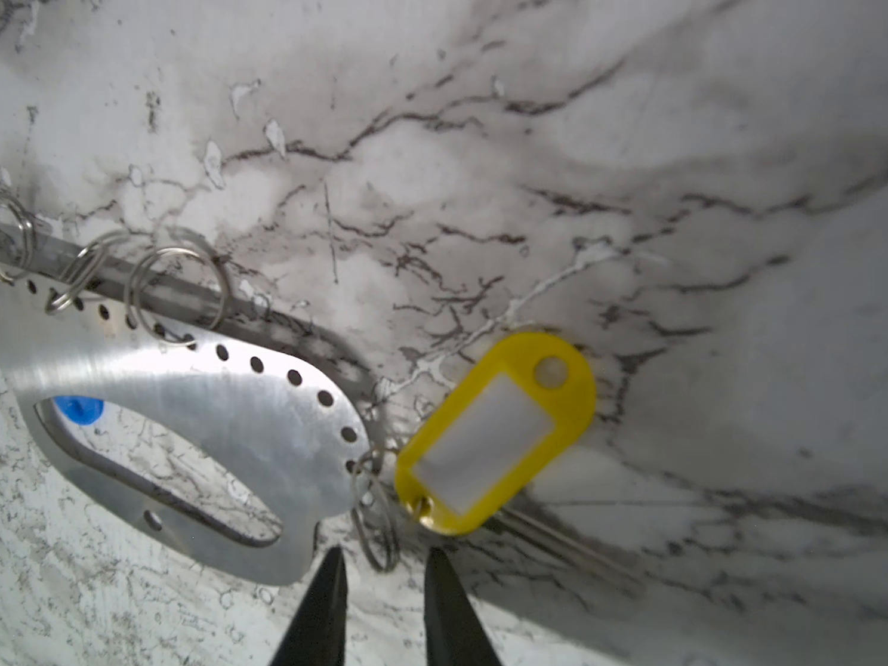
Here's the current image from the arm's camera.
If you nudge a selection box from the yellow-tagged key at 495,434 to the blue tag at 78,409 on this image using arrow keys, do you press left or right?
left
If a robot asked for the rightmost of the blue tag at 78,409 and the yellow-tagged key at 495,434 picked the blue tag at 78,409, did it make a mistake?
yes
